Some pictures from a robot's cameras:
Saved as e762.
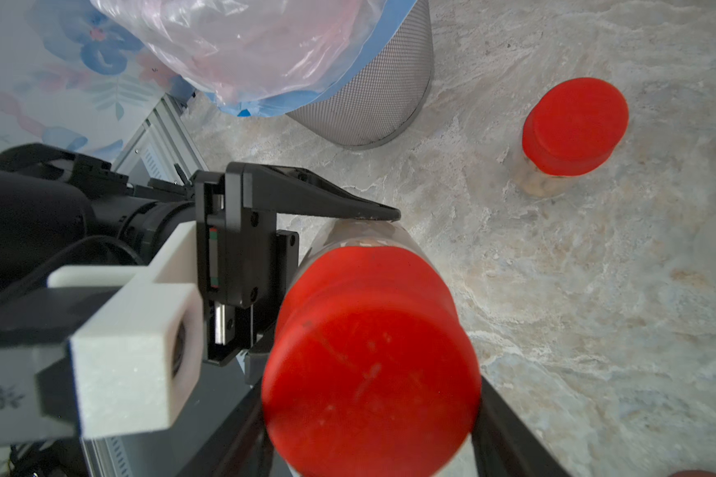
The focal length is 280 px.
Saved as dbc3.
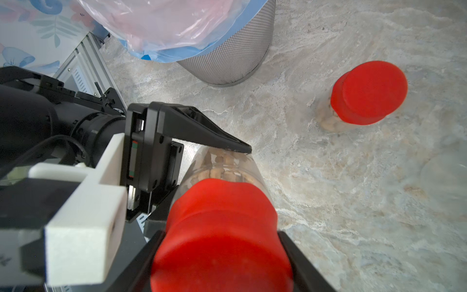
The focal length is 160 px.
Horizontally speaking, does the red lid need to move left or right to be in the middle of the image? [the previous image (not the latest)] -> left
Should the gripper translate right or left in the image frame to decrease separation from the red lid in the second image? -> right
